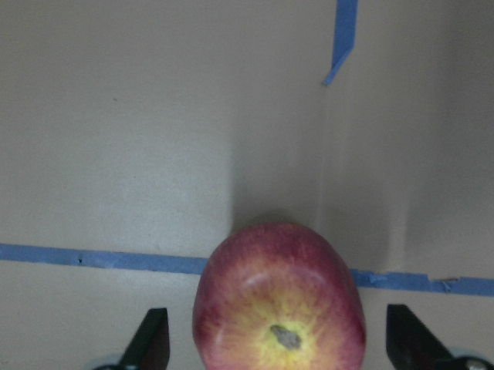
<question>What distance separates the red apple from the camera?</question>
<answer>roughly 133 millimetres</answer>
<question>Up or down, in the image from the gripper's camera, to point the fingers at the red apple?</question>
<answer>up</answer>
